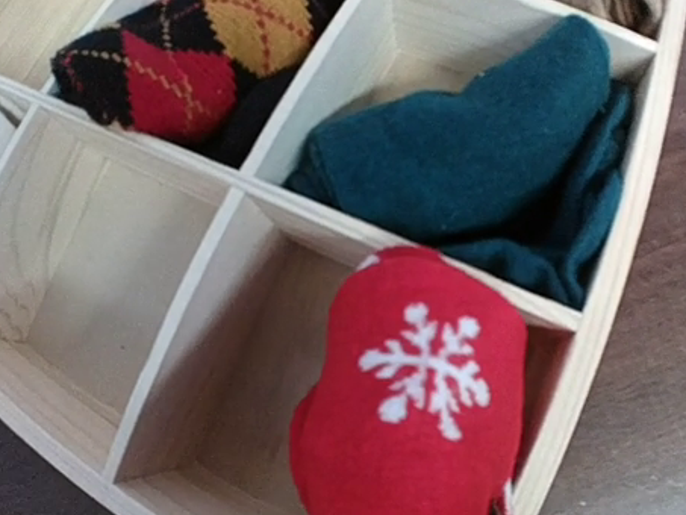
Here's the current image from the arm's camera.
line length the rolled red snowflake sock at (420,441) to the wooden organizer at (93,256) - 5.9 inches
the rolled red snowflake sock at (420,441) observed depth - 2.7 inches
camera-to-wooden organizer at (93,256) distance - 6.8 inches
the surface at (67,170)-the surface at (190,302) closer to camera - The surface at (190,302)
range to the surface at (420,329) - 3.2 inches
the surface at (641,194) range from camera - 4.1 inches
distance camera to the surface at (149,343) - 6.3 inches
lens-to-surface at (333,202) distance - 4.9 inches
